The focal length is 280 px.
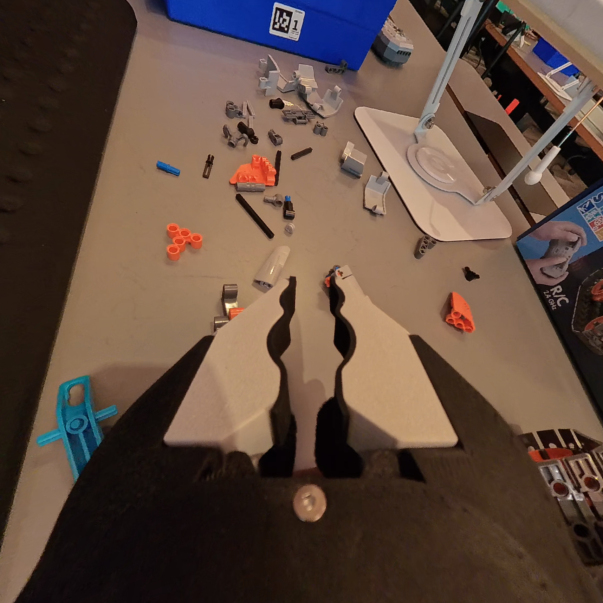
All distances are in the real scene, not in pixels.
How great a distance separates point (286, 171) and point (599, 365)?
346 millimetres

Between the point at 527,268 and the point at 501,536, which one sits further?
the point at 527,268

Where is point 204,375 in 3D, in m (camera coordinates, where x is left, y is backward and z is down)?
(0.026, -0.079, 0.021)

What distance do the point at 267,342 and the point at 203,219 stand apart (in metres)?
0.16

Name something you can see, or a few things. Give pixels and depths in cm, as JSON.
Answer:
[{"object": "grey table", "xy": [121, 298], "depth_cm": 17.1}, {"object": "white curved panel", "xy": [273, 263], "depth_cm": 20.8}, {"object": "black mat", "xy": [30, 152], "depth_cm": 17.3}]

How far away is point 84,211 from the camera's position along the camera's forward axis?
182mm

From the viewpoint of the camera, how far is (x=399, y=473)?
5.6cm

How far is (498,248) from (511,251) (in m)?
0.02

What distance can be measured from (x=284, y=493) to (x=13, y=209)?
0.648 ft

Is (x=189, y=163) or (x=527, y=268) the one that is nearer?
(x=189, y=163)

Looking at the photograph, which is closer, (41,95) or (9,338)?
(9,338)

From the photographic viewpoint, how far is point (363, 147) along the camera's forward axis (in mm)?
341

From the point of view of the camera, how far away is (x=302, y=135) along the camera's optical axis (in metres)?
0.31

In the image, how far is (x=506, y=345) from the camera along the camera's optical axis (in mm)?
255

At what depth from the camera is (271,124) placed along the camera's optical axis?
0.30m

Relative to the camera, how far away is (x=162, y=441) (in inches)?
2.51

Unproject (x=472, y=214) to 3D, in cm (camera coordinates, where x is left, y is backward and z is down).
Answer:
(-21.3, -34.4, -10.8)

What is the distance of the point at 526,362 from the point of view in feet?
0.83
